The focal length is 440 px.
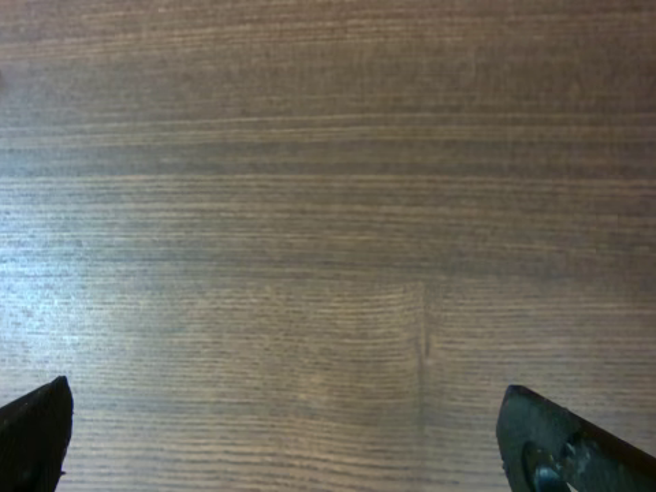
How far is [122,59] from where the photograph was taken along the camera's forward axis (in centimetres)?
19.5

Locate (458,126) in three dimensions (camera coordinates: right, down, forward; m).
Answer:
(0.054, -0.050, 0.192)

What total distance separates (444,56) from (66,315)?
0.20 m

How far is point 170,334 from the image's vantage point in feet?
0.59

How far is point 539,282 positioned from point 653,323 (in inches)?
1.76

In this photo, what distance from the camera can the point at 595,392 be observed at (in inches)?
7.05

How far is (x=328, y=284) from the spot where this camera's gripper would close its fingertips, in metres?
0.09

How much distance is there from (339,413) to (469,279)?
74 mm

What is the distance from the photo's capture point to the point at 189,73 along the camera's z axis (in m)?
0.19

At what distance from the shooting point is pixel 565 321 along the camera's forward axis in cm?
18.2

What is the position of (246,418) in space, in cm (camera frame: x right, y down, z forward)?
(-3.3, 6.9, 17.6)

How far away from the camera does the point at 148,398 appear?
17.6 centimetres

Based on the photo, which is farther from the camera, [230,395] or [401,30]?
[401,30]

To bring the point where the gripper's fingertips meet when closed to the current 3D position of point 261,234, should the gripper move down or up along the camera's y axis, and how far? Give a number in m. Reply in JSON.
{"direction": "up", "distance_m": 0.039}

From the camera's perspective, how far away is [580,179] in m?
0.19

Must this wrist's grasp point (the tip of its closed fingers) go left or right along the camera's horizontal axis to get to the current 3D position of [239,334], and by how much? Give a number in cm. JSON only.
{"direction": "left", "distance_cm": 2.7}

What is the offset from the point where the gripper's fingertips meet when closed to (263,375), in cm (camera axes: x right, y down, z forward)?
(-1.7, 1.8, 8.3)

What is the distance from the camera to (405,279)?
0.18 metres

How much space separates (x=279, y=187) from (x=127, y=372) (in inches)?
3.94

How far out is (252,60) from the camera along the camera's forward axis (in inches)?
7.69

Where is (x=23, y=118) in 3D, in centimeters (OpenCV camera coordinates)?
(-14.0, -5.9, 19.1)

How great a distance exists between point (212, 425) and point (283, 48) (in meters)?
0.16

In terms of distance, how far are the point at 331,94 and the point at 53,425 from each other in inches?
6.30
